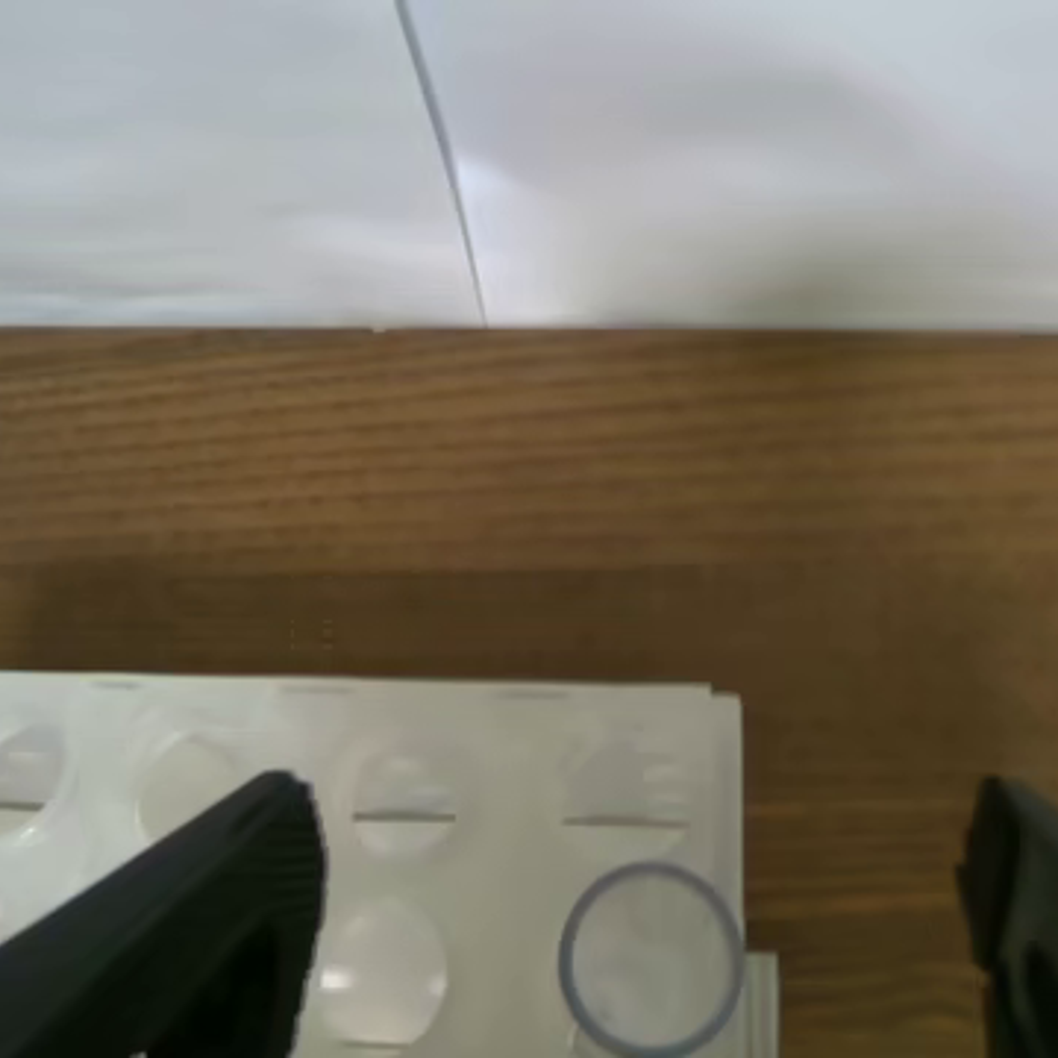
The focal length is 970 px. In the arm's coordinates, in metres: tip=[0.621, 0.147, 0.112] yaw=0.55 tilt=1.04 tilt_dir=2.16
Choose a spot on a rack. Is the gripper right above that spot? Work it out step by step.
Rack: at (498, 880)
Going straight down, the gripper lands at: (654, 897)
Offset right in the image ≈ -0.021 m
Offset up in the image ≈ 0.002 m
Image right, in the arm's axes = (cos(yaw), sin(yaw)) = (cos(0.55), sin(0.55)) = (0.853, 0.523)
Image up, in the arm's axes = (-sin(yaw), cos(yaw)) = (-0.523, 0.853)
Move = offset right * image right + offset up * image up = -0.021 * (0.853, 0.523) + 0.002 * (-0.523, 0.853) = (-0.019, -0.009) m
Target = tip + move = (0.621, 0.147) + (-0.019, -0.009) = (0.602, 0.138) m
Distance to move = sqrt((-0.019)^2 + (-0.009)^2) = 0.021 m
Lined up (within 0.02 m)? 0.021 >= 0.02, so no
